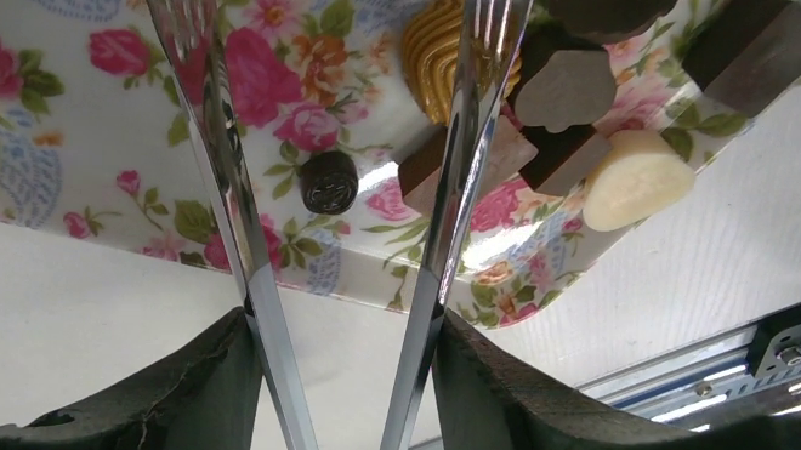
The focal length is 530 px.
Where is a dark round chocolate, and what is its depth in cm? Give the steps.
Position in the image: (328, 176)
Endpoints: (328, 152), (328, 214)
Apparent size = 214 - 152 = 62 px
Actual size ≈ 1.8 cm
Depth = focal length × actual size / apparent size = 530 × 1.8 / 62 = 15.4 cm
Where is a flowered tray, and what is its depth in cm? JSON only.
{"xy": [28, 124], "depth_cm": 13.0}
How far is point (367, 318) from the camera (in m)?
0.220
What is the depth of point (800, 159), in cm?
20.1
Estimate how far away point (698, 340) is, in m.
0.304
